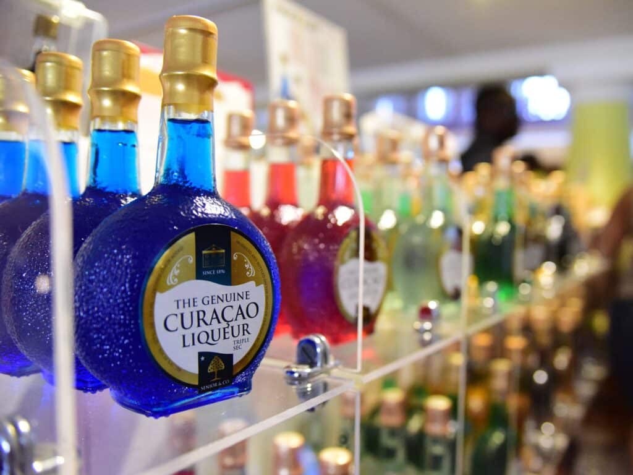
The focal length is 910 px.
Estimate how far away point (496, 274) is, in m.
1.117
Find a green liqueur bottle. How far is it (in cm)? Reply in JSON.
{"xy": [431, 237], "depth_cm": 92.7}
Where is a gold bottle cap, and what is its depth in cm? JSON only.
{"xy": [189, 63], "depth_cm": 49.0}
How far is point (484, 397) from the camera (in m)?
1.153
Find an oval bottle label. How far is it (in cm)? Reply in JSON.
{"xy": [207, 307], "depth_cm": 51.1}
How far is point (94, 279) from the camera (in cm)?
49.3
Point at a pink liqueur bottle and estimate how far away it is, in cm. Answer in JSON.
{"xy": [333, 245], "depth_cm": 68.8}
